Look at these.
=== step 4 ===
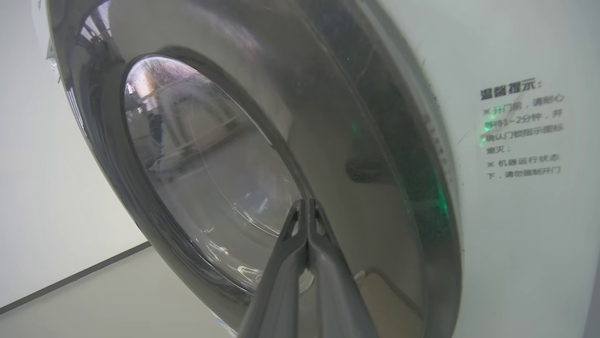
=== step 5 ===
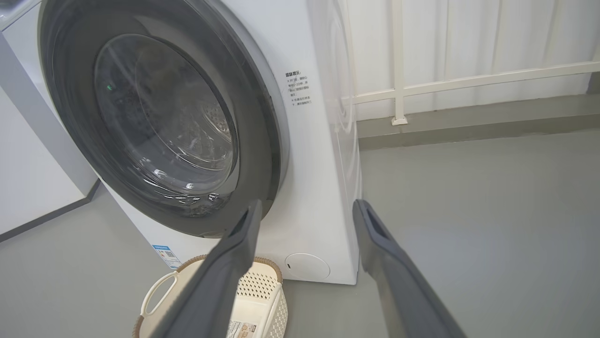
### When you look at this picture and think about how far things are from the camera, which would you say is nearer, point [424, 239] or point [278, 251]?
point [278, 251]

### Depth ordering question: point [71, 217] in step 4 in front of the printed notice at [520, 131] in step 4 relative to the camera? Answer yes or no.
No.

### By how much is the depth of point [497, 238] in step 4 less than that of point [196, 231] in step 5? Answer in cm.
37.2

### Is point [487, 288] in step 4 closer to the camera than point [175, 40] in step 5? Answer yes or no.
Yes.

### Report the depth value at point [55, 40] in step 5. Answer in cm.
32.5

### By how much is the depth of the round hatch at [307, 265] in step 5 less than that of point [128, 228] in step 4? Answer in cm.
82.1

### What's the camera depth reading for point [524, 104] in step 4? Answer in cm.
7.7

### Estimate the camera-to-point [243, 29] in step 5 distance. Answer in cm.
28.4

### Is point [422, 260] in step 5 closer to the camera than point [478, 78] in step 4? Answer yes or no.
No.

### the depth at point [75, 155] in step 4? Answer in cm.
117.3

